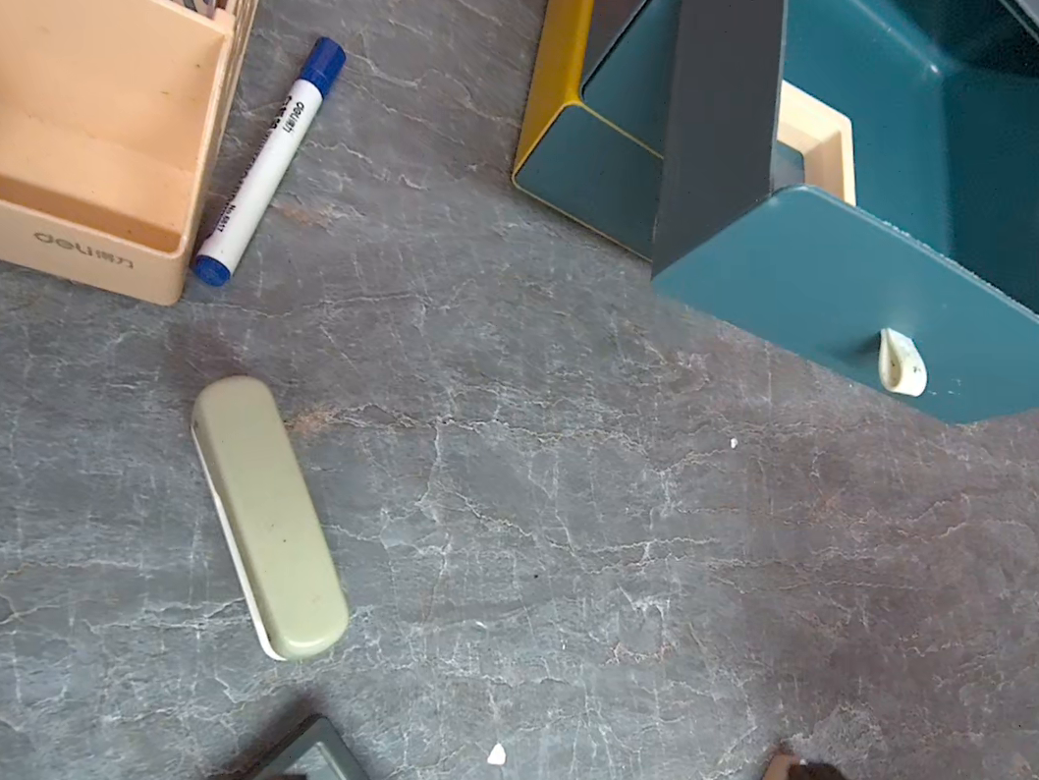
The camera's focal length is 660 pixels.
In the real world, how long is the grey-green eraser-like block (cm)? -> About 10.4 cm.
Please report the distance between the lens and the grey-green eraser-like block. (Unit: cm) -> About 24.9 cm.
